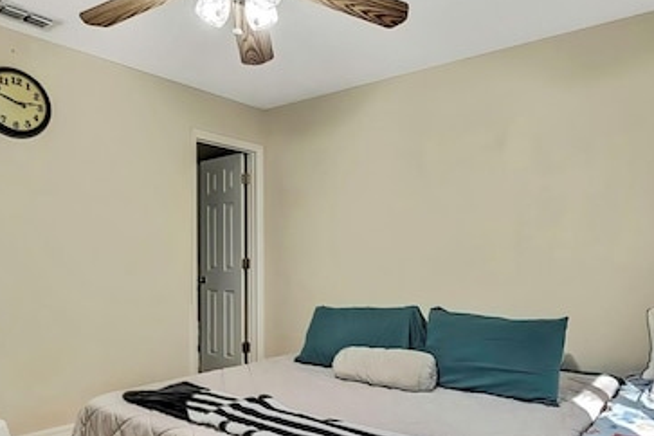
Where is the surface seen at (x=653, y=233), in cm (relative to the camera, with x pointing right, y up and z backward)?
(169, -8, -270)

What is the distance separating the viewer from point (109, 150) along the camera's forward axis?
3.54m

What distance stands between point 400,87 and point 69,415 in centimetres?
303

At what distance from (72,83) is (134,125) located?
450 millimetres

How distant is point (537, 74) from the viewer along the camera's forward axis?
10.3ft

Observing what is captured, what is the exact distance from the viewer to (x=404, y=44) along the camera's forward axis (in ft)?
10.6

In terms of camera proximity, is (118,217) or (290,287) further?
(290,287)

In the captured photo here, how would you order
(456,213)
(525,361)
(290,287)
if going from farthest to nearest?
(290,287) → (456,213) → (525,361)

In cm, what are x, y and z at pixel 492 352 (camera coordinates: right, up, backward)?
(80, -65, -248)

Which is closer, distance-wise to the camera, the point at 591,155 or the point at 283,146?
the point at 591,155

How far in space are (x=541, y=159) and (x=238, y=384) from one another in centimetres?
212

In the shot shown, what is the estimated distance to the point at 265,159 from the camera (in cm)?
453

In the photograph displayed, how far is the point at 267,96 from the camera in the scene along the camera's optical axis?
424cm

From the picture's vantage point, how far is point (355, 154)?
3945mm

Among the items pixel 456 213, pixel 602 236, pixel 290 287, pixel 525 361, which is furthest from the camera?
pixel 290 287

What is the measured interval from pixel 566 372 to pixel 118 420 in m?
2.29

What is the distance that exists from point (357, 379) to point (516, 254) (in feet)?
4.10

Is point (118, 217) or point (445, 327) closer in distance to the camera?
point (445, 327)

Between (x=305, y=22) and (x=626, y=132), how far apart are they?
1.82m

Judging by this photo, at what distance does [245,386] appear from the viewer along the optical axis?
2.54 metres

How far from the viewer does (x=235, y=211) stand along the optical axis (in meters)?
4.56

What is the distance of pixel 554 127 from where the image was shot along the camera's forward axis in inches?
121

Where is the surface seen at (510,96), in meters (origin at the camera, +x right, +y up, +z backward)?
(1.11, 0.73, -3.23)
